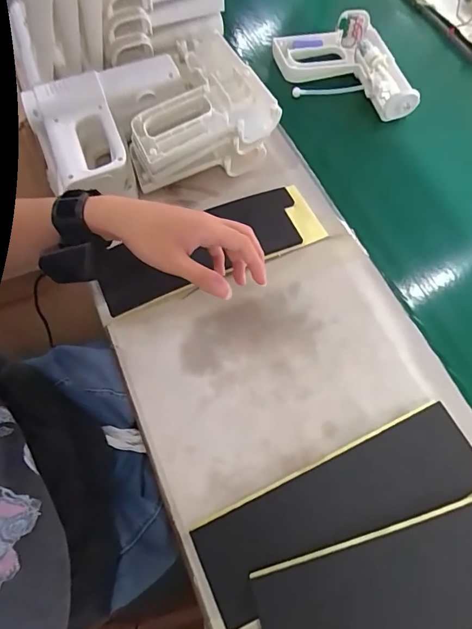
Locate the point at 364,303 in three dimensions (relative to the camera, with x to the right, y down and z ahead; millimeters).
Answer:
(159, -13, 526)

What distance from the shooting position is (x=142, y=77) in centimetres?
57.2

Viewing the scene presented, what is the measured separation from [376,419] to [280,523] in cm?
15.0

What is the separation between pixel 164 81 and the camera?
57.2 cm

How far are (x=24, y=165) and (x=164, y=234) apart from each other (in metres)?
0.409

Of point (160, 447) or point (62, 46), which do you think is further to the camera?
point (62, 46)

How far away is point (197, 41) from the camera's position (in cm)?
62.6

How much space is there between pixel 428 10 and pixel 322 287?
68.9cm

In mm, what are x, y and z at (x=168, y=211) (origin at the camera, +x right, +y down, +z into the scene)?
(-64, -97, 400)

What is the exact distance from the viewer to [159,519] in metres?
0.521

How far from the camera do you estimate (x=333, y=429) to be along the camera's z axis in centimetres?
45.8

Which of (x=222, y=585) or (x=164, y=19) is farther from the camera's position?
(x=164, y=19)

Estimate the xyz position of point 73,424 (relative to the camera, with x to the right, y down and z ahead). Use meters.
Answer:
(-0.204, 0.138, 0.536)

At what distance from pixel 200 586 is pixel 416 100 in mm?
719

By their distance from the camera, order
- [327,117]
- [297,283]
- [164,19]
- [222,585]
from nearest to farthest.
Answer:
[222,585]
[297,283]
[164,19]
[327,117]

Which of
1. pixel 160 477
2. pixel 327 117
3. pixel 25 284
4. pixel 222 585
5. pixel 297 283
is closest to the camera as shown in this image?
pixel 222 585

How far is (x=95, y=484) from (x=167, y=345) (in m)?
0.190

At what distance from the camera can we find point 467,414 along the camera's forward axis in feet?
1.540

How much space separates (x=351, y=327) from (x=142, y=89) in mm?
415

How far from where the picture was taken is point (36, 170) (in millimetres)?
671

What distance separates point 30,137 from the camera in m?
0.640

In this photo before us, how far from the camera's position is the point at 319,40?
0.732 meters

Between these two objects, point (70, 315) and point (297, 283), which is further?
point (70, 315)
